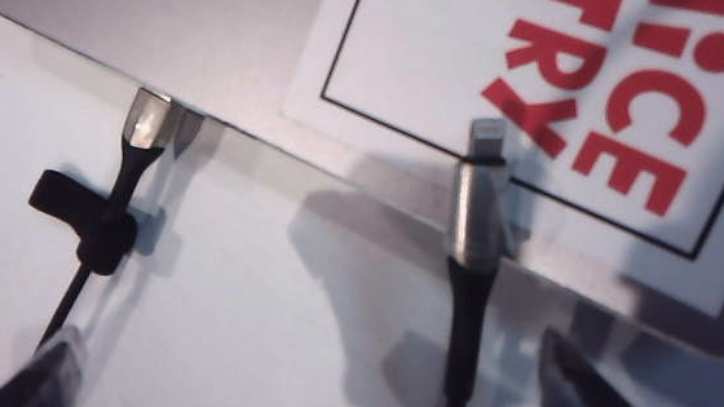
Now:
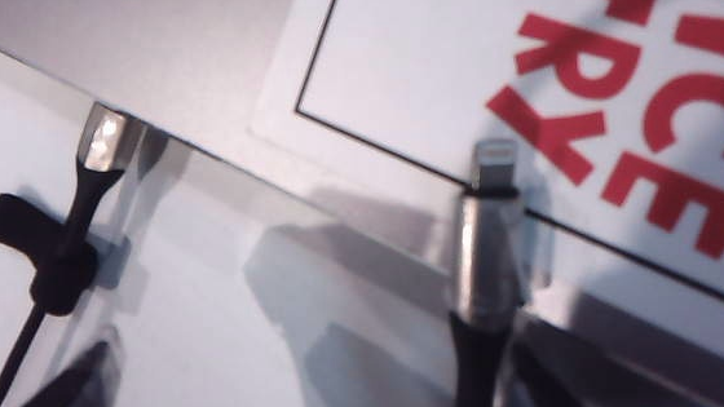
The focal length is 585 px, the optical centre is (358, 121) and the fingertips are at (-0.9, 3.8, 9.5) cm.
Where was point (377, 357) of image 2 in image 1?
[387, 312]
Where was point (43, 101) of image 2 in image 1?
[85, 88]
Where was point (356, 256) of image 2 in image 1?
[367, 225]
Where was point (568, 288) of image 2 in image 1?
[544, 241]
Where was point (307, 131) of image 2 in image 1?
[330, 113]
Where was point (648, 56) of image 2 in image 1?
[612, 55]
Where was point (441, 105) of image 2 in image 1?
[444, 92]
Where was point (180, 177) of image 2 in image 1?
[212, 156]
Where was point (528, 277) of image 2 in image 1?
[512, 232]
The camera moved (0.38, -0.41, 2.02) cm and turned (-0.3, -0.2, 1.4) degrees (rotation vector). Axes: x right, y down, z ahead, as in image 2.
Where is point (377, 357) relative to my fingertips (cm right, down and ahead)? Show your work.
Match in image 1: (387, 312)
Lens distortion: small
Corrected for the turn = (387, 312) rotated by (0.3, 0.2, -1.4) degrees = (394, 308)
Shift in y = 308 - 357 = -49 px
Pixels from centre = 308 - 121 = 187 px
Depth = (focal length × move down - pixels from centre × move ahead) / shift = (585 × (-0.41) - 187 × 2.02) / (-49) = (-239.85 - 377.74) / (-49) = -617.59 / (-49) = 12.6 cm
Right of the camera = (x - centre x) × depth / focal length = (377 - 358) × 12.6 / 585 = 0.4 cm
Down from the camera = (y - centre y) × depth / focal length = (357 - 121) × 12.6 / 585 = 5.1 cm
Offset = (right, down, depth) - fingertips = (0.4, 5.1, 12.6) - (-0.9, 3.8, 9.5) = (1.3, 1.3, 3.1) cm
Would the fingertips close on that exact spot? no
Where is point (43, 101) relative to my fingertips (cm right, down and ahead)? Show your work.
Match in image 1: (85, 88)
Lens distortion: small
Corrected for the turn = (85, 88) rotated by (0.3, 0.2, -1.4) degrees = (87, 92)
Shift in x = 87 - 43 = 44 px
Pixels from centre = 87 - 358 = -271 px
Depth = (focal length × move right - pixels from centre × move ahead) / shift = (585 × 0.38 - (-271) × 2.02) / 44 = (222.3 - (-547.42)) / 44 = 769.72 / 44 = 17.5 cm
Right of the camera = (x - centre x) × depth / focal length = (43 - 358) × 17.5 / 585 = -9.4 cm
Down from the camera = (y - centre y) × depth / focal length = (101 - 121) × 17.5 / 585 = -0.6 cm
Offset = (right, down, depth) - fingertips = (-9.4, -0.6, 17.5) - (-0.9, 3.8, 9.5) = (-8.5, -4.4, 8.0) cm
Would the fingertips close on that exact spot? no
